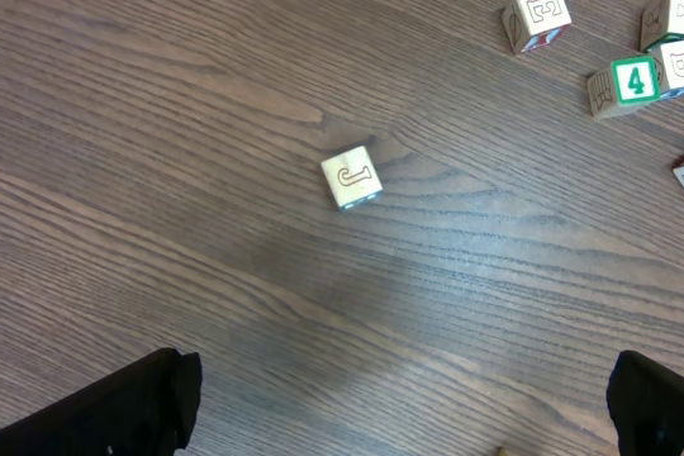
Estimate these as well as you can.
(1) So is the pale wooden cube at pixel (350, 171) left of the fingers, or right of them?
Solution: I'm going with left.
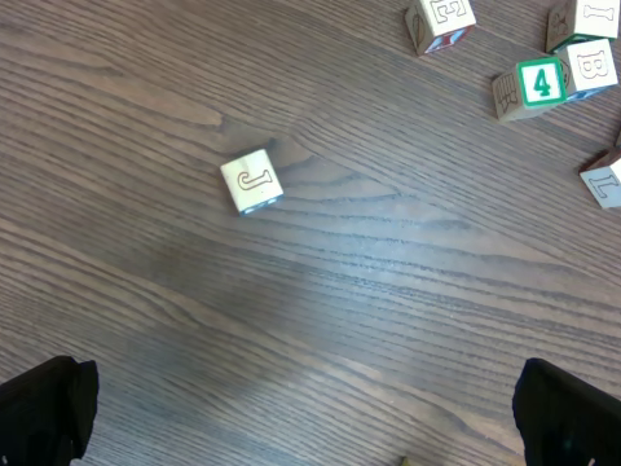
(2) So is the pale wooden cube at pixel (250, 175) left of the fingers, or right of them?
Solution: I'm going with left.
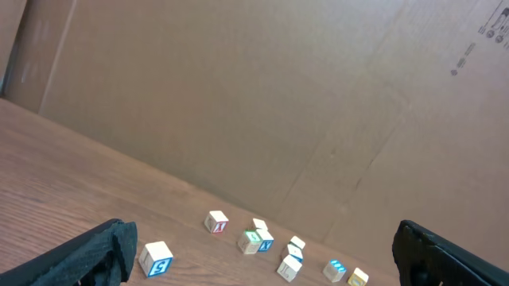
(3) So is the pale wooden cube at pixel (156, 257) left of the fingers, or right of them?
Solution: I'm going with left.
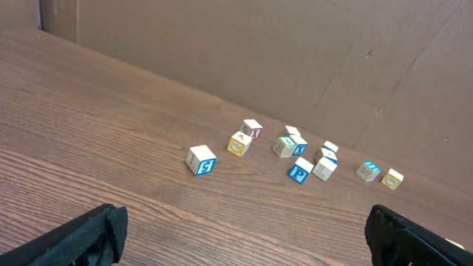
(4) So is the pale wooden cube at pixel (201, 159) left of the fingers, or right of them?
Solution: I'm going with left.
